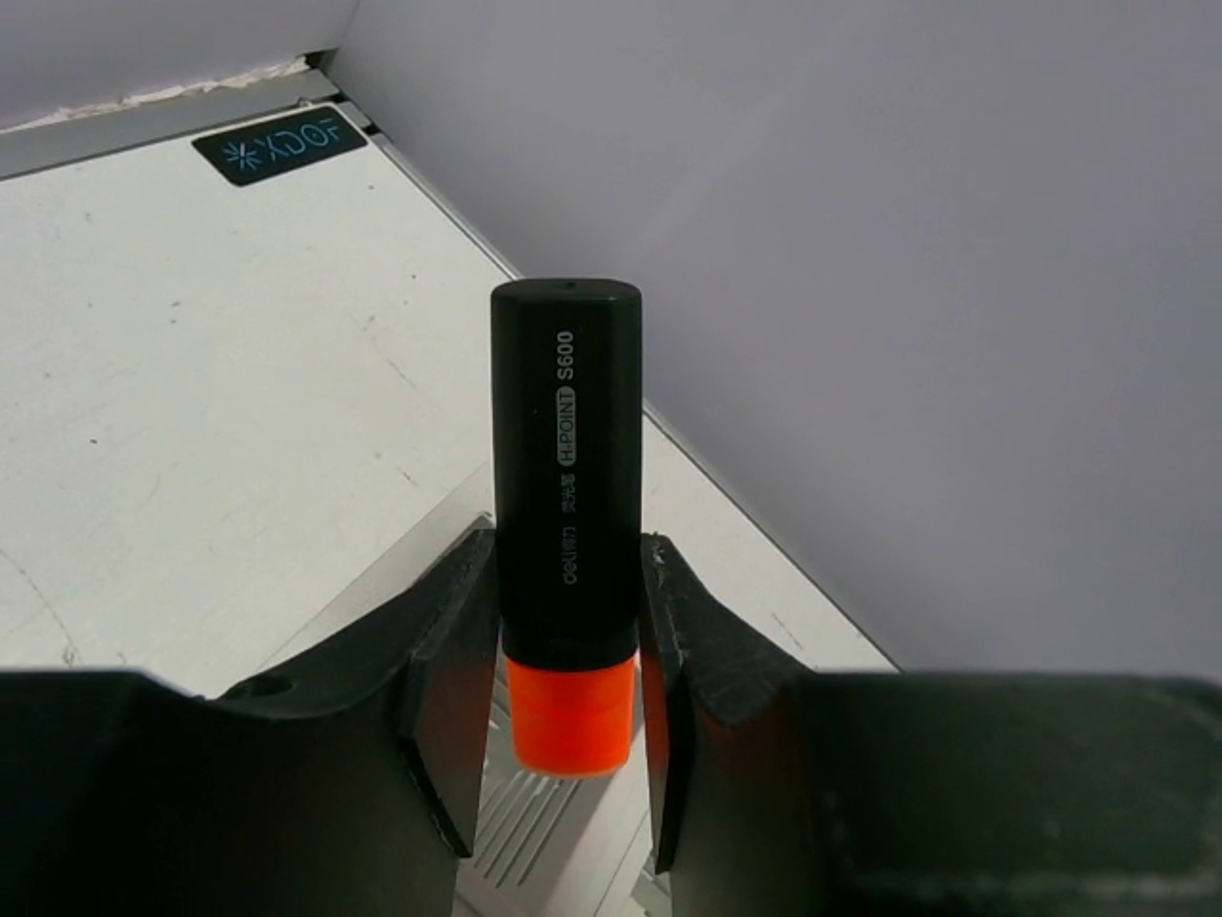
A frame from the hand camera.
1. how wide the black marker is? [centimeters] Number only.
2.5
